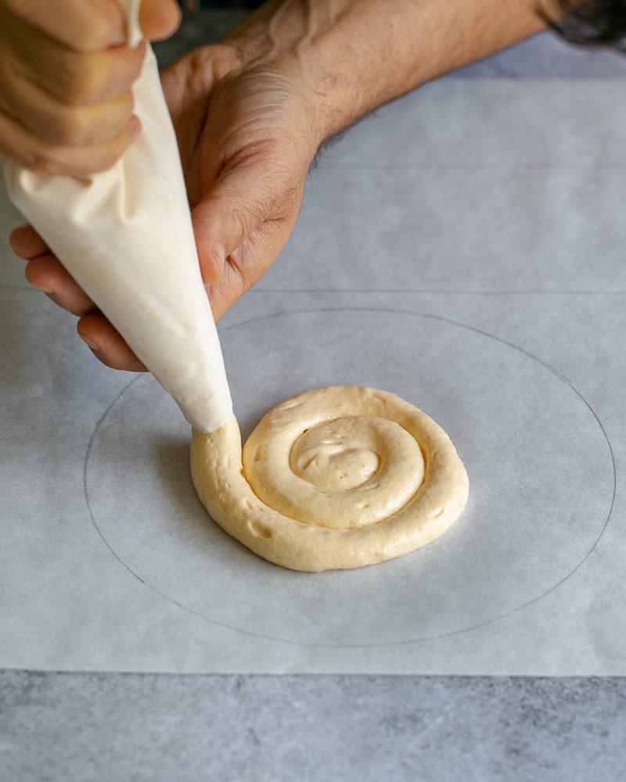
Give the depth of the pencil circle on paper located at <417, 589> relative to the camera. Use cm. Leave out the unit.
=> 51.3
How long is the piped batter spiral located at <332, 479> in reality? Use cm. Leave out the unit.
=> 10.7
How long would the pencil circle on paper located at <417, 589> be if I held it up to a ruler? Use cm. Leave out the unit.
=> 21.1
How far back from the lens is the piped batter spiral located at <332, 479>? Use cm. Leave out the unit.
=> 54.5
